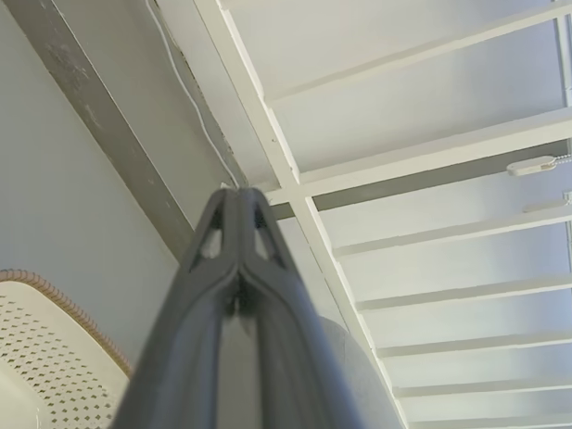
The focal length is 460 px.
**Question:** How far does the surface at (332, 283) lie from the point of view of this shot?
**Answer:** 42.8 inches

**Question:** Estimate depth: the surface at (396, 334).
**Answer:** 52.0 inches

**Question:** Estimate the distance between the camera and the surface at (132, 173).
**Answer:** 30.3 inches

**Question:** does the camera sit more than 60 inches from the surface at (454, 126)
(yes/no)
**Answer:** No

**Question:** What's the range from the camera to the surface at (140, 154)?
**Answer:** 29.3 inches

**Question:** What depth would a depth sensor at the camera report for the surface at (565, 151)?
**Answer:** 37.3 inches

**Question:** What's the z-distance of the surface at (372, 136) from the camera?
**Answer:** 44.9 inches

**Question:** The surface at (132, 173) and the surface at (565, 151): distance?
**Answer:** 32.8 inches

